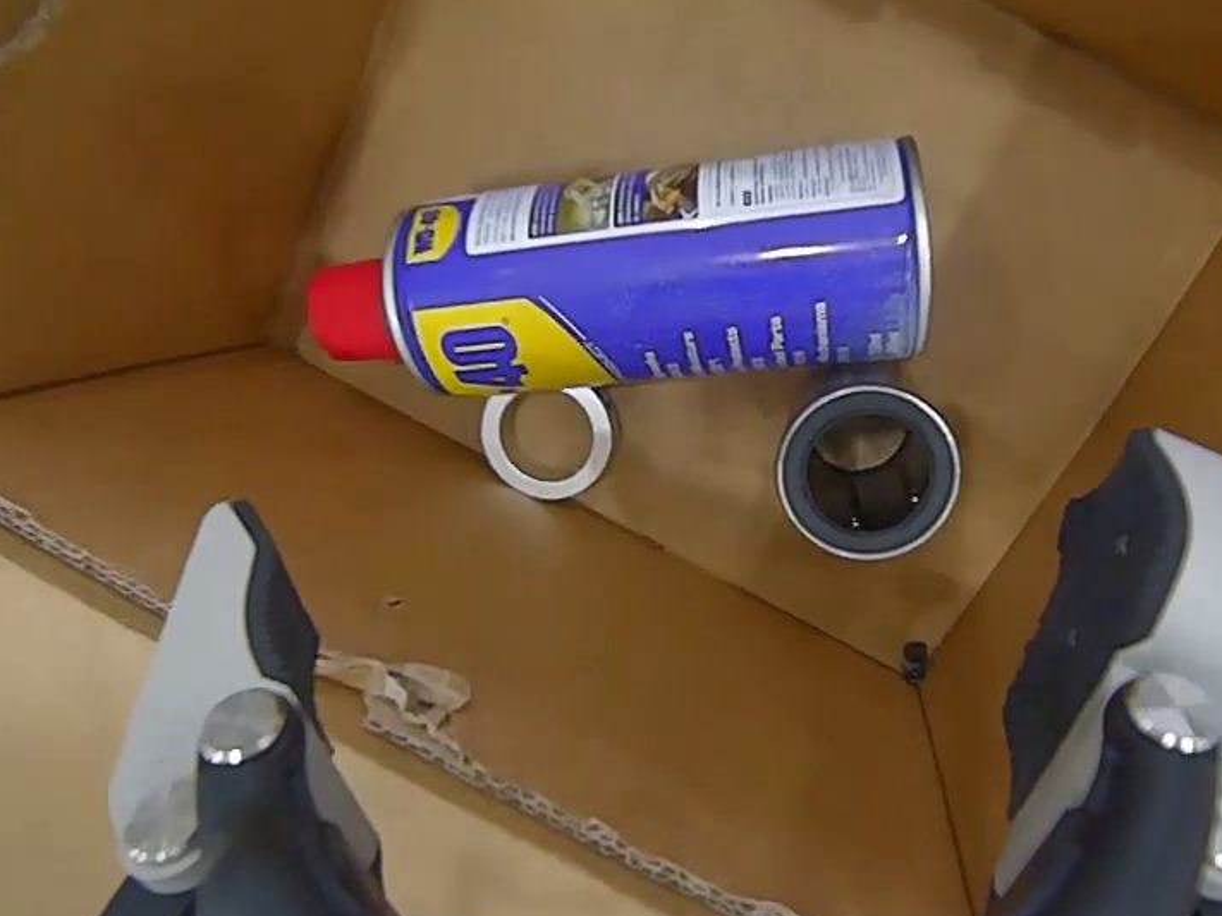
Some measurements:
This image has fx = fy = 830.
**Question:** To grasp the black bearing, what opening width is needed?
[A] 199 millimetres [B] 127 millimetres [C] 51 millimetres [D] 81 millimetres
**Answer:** C

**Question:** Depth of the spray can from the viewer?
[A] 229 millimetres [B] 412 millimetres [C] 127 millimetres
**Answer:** A

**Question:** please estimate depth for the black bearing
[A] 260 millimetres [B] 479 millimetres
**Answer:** A

